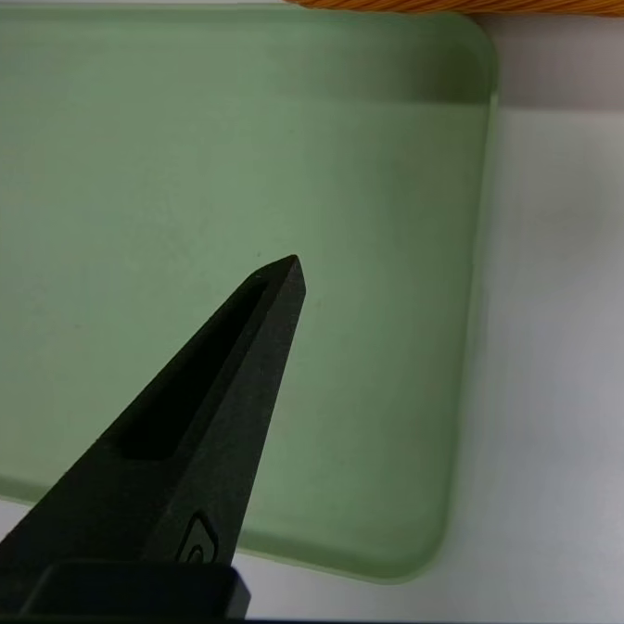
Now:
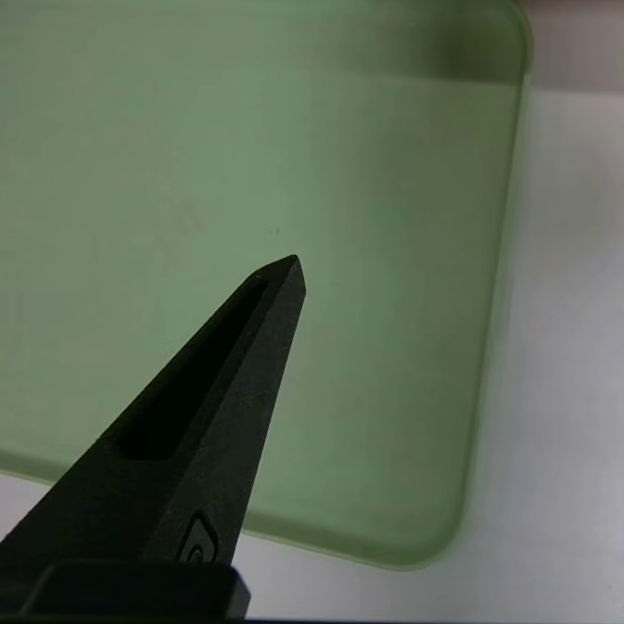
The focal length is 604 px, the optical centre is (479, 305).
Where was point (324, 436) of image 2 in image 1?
[310, 452]
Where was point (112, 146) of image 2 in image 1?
[102, 177]
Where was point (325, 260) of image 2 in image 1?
[308, 280]
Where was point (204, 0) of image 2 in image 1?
[187, 34]
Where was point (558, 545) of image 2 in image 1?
[541, 553]
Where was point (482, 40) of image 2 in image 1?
[452, 63]
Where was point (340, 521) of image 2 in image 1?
[328, 535]
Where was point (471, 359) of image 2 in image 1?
[451, 372]
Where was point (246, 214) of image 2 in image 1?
[230, 238]
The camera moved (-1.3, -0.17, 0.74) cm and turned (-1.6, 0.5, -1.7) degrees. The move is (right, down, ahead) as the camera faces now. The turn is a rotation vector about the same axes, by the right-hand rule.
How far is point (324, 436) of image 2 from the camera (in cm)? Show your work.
Match in image 1: (310, 452)
Lens distortion: small
Without the rotation = (310, 452) rotated by (1.6, -0.5, 1.7) degrees = (301, 429)
Shift in x = 301 - 324 = -23 px
Pixels from centre = 301 - 479 = -178 px
Depth = (focal length * move right - pixels from centre * move ahead) / shift = (604 * (-1.3) - (-178) * 0.74) / (-23) = (-785.2 - (-131.72)) / (-23) = -653.48 / (-23) = 28.4 cm
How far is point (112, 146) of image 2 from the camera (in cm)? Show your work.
Match in image 1: (102, 177)
Lens distortion: small
Without the rotation = (102, 177) rotated by (1.6, -0.5, 1.7) degrees = (96, 147)
Shift in x = 96 - 112 = -16 px
Pixels from centre = 96 - 479 = -383 px
Depth = (focal length * move right - pixels from centre * move ahead) / shift = (604 * (-1.3) - (-383) * 0.74) / (-16) = (-785.2 - (-283.42)) / (-16) = -501.78 / (-16) = 31.4 cm
